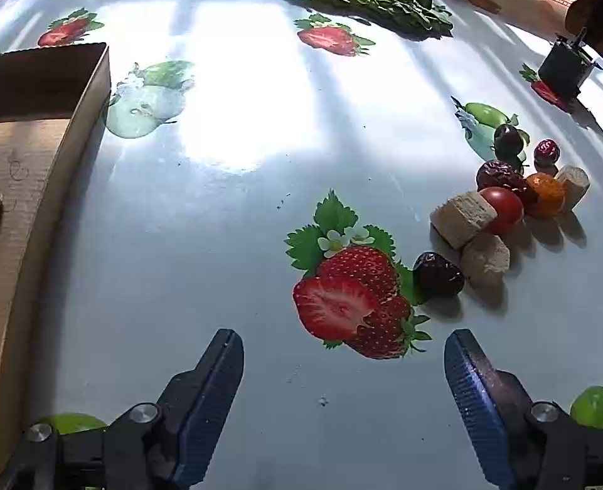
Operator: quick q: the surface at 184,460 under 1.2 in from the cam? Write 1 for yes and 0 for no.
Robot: 0
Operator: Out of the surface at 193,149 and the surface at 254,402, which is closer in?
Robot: the surface at 254,402
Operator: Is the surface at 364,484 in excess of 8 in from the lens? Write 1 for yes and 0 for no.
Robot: 0
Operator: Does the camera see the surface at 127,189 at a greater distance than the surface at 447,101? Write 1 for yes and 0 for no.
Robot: 0
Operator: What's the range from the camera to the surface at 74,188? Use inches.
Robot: approximately 7.7 in
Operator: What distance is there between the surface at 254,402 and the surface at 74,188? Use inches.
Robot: approximately 6.1 in
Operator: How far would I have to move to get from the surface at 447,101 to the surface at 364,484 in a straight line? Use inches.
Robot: approximately 11.3 in
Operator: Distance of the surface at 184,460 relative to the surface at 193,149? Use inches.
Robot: approximately 7.4 in
